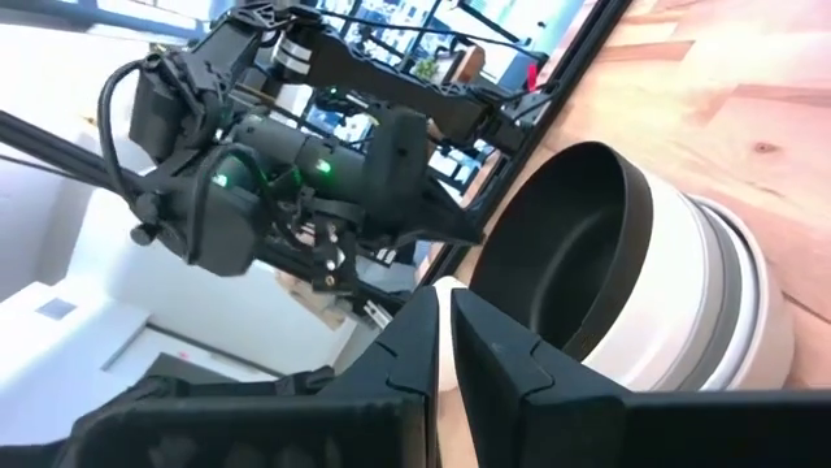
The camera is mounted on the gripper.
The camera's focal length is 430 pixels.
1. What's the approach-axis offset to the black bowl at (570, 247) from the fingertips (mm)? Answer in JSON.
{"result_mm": 187}
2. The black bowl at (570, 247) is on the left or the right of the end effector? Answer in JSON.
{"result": "right"}
